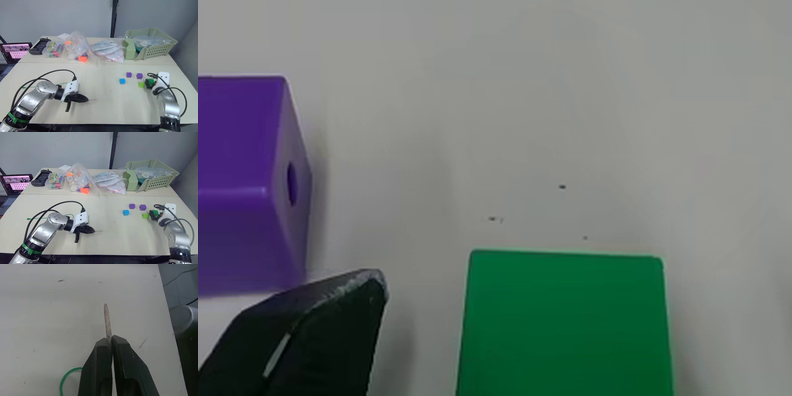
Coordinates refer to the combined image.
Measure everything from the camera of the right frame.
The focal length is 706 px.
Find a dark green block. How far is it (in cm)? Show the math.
Location: (567, 368)
Endpoints: (457, 372), (672, 380)
Apparent span = sqrt((672 - 457)^2 + (380 - 372)^2) = 215 px
Real span ≈ 3.0 cm
Distance from the camera = focal length * real span / apparent span = 706 * 3.0 / 215 = 9.9 cm
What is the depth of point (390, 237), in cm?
14.7
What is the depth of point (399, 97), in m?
0.174
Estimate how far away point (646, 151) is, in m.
0.171
